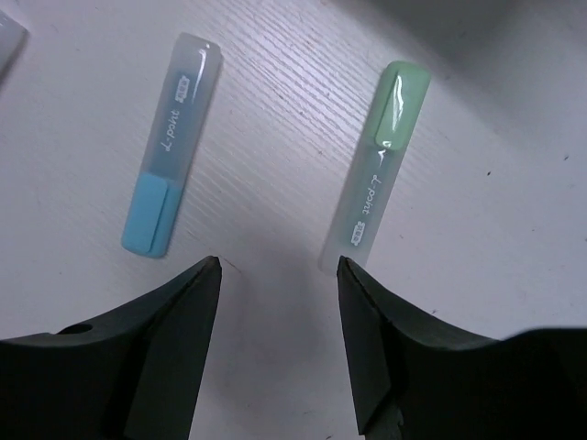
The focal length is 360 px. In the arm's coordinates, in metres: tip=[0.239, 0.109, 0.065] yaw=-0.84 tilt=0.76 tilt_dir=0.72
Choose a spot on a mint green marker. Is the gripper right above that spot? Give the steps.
Mint green marker: at (404, 82)
Going straight down, the gripper lands at: (282, 242)
Error right in the image: about 0.063 m
Error up in the image: about 0.086 m
Image right, in the arm's axes = (cos(yaw), sin(yaw)) = (cos(-0.84), sin(-0.84)) = (0.667, -0.745)
Image up, in the arm's axes = (-sin(yaw), cos(yaw)) = (0.745, 0.667)
Move = error right * image right + error up * image up = 0.063 * (0.667, -0.745) + 0.086 * (0.745, 0.667) = (0.106, 0.010) m
Target = tip + move = (0.239, 0.109) + (0.106, 0.010) = (0.345, 0.119) m
Length of the move = sqrt(0.106^2 + 0.010^2) = 0.106 m
Lined up (within 0.02 m)? 0.106 >= 0.02, so no
